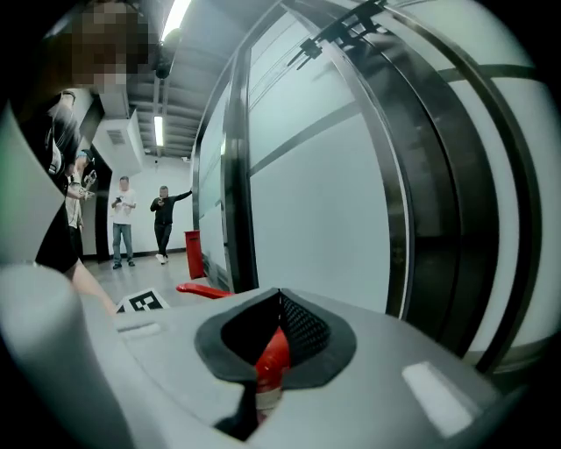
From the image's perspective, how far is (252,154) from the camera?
640 millimetres

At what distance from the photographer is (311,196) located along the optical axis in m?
0.381

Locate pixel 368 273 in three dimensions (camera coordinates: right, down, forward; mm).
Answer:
(201, 117, 268)

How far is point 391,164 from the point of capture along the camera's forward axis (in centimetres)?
15.7

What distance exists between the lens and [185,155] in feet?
11.437

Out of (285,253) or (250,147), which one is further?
(250,147)

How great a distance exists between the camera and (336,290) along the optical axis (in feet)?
1.086

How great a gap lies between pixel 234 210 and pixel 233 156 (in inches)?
13.16

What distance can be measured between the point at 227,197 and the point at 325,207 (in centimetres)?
55.6

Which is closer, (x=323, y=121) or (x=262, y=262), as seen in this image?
(x=323, y=121)

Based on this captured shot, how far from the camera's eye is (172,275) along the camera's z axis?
1436 millimetres

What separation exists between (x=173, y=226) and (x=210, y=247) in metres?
2.898

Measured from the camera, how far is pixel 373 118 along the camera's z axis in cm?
16.4

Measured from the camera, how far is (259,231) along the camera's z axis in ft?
1.977

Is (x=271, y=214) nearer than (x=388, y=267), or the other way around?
(x=388, y=267)

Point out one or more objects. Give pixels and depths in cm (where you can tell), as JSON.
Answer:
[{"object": "red handle lever", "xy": [269, 361]}, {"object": "red box", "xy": [190, 254], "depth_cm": 138.1}]

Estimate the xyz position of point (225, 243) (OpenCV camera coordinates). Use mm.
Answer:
(-317, 112, 699)

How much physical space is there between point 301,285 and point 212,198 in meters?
1.317
